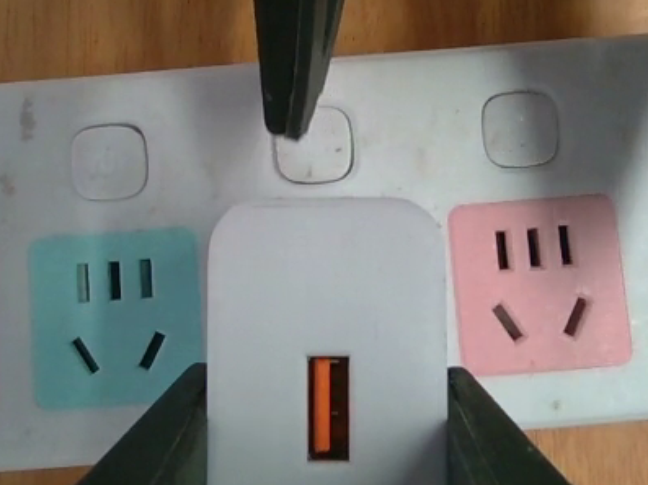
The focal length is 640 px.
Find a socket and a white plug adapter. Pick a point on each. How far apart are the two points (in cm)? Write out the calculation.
Socket: pixel (115, 298), depth ~ 12.5 cm
White plug adapter: pixel (325, 289), depth ~ 7.6 cm
Difference across the image ~ 4.3 cm
Depth difference = 12.5 - 7.6 = 4.9 cm
Straight-line distance = sqrt(difference across the image**2 + depth difference**2) = sqrt(4.3**2 + 4.9**2) = 6.5 cm
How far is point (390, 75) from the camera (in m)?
0.13
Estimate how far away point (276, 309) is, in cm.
7.6
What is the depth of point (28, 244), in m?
0.13
